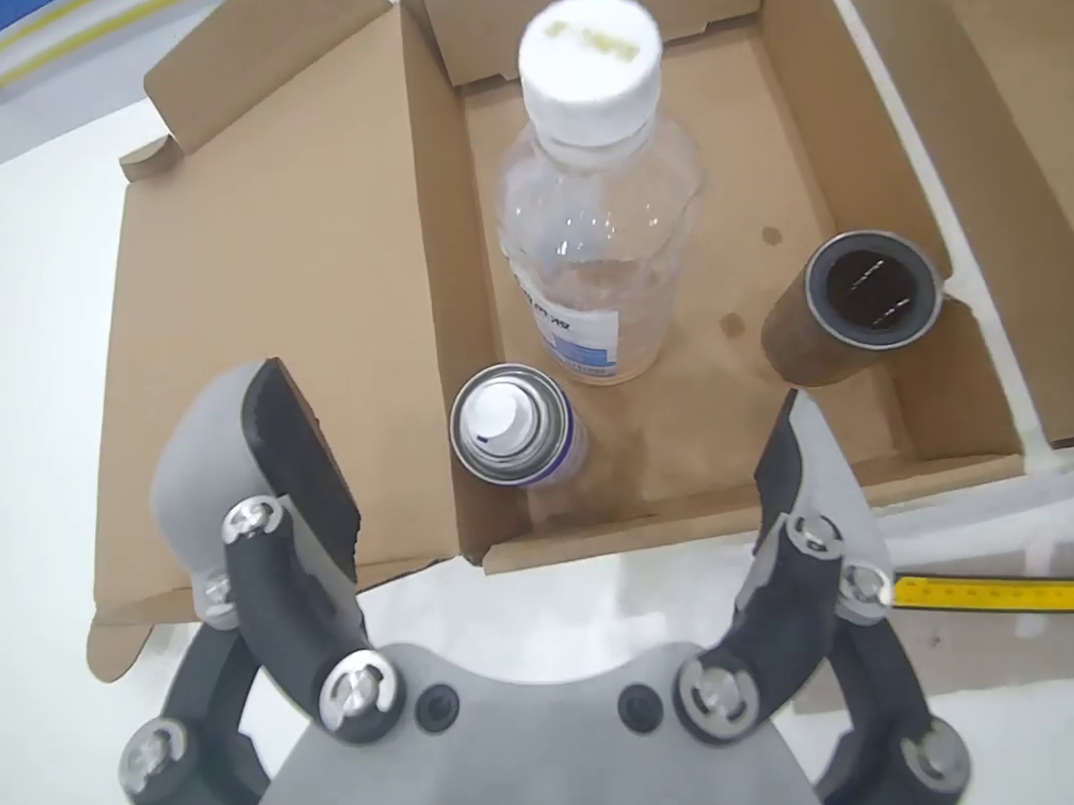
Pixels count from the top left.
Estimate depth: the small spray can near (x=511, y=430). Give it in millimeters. ~156 mm.
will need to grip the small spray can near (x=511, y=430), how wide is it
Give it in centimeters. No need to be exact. ~4 cm.
